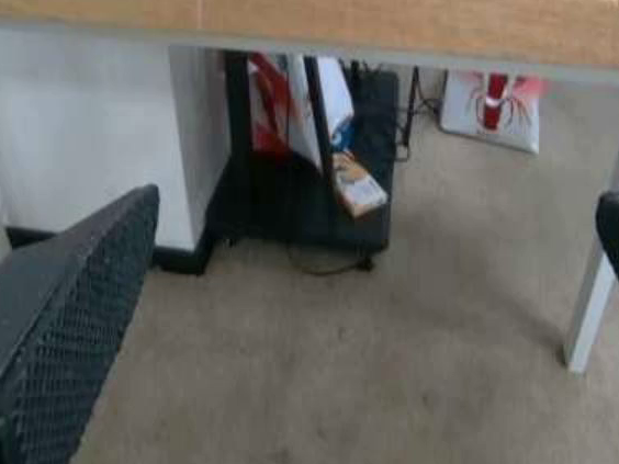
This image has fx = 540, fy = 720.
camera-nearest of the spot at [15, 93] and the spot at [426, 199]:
The spot at [15, 93]
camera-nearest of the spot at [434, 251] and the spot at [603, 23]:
The spot at [603, 23]
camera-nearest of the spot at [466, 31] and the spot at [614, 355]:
The spot at [466, 31]
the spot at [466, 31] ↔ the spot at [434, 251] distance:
110 centimeters
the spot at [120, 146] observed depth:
111 centimeters
